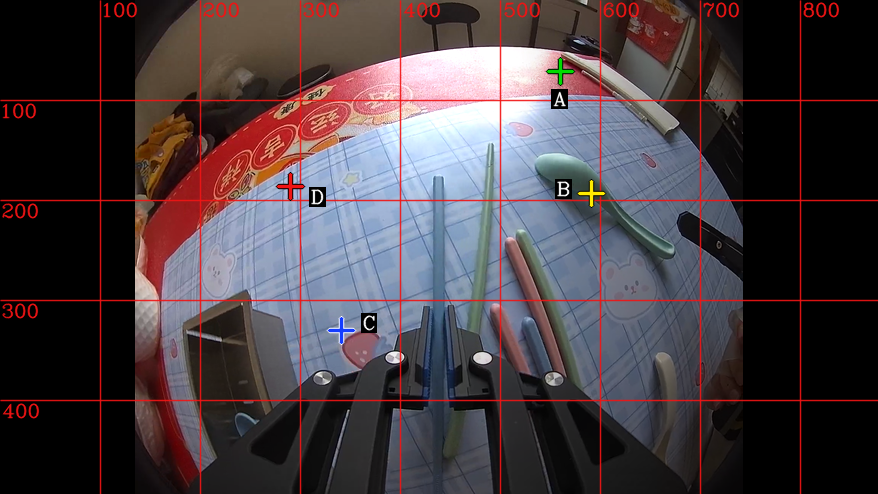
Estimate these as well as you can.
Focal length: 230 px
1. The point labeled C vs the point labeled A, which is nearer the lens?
the point labeled C
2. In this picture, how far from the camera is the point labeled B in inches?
5.8 in
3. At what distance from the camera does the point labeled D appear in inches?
7.0 in
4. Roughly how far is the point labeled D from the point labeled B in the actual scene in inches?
10.0 in
